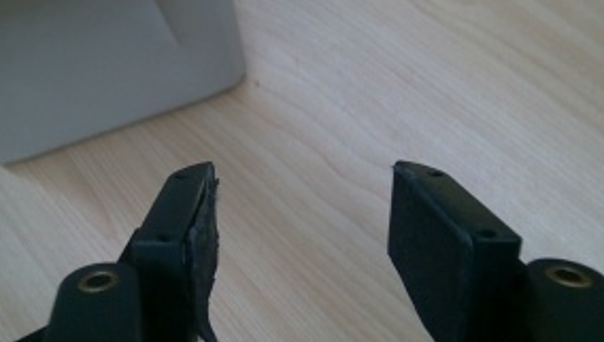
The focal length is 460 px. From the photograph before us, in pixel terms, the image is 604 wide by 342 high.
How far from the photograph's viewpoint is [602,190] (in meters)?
0.236

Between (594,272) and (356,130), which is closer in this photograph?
(594,272)

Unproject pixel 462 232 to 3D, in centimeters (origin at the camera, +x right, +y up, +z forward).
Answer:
(2.5, -1.0, 7.4)

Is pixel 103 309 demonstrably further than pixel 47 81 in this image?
No

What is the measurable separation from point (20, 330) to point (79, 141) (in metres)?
0.103

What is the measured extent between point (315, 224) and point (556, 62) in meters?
0.155

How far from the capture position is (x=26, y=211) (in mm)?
239

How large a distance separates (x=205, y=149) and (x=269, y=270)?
0.073 m

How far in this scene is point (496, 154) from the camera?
0.242 meters

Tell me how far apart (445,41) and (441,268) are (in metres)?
0.210

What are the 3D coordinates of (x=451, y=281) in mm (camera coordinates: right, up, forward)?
(24, -18, 77)

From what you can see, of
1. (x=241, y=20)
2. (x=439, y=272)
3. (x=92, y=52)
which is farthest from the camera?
(x=241, y=20)

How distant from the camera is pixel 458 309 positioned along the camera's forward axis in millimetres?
75

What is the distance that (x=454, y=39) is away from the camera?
0.861 ft

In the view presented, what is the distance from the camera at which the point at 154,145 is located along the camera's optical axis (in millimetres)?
249

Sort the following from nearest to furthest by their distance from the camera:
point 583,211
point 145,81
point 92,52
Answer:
point 92,52
point 145,81
point 583,211

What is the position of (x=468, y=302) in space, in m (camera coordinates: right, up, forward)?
(0.026, -0.020, 0.074)

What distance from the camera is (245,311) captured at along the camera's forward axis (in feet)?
0.730

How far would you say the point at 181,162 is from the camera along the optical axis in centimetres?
24.5

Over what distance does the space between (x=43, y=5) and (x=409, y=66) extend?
0.600ft

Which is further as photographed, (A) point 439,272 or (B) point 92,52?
(B) point 92,52

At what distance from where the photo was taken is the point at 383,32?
265 mm

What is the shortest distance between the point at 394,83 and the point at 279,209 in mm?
93
